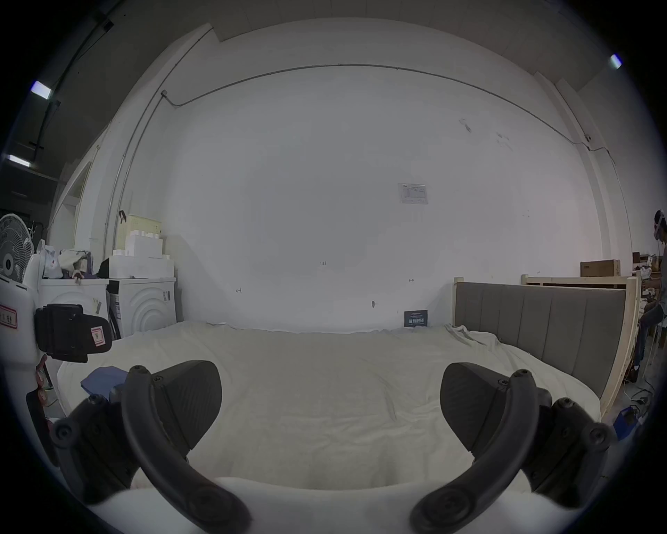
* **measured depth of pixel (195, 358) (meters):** 0.7
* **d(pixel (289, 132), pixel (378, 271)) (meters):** 1.4
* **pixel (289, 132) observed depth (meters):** 1.4
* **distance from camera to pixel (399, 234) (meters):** 1.3
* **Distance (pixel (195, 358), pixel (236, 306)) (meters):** 0.7
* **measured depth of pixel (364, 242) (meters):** 1.3
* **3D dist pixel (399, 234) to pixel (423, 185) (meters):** 0.5
